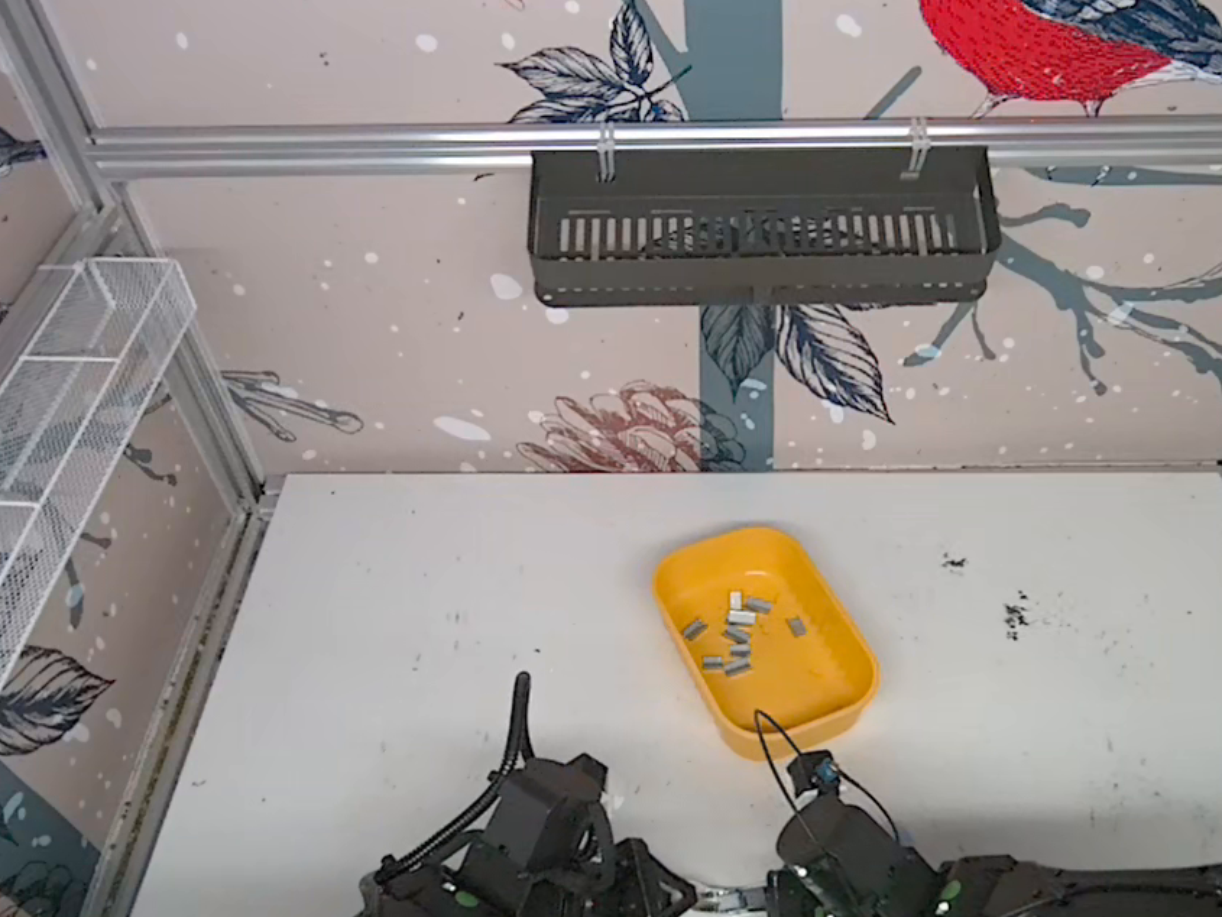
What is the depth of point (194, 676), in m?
1.122
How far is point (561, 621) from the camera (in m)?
1.114
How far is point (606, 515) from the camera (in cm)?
122.8
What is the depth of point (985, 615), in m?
1.106
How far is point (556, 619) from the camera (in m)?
1.112
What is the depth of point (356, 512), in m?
1.222
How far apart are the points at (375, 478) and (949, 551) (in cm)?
67.5
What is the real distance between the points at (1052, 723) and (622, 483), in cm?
55.7
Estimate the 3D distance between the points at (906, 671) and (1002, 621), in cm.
12.2
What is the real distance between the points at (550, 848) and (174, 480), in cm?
70.6
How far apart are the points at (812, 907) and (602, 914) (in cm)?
15.6
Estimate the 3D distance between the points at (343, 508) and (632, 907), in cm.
67.2
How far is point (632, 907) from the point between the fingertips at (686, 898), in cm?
10.7
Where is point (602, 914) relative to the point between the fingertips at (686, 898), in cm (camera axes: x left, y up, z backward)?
5.9, 2.1, 10.3
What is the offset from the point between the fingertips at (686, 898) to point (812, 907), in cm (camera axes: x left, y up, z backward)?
-9.4, 1.7, 7.3
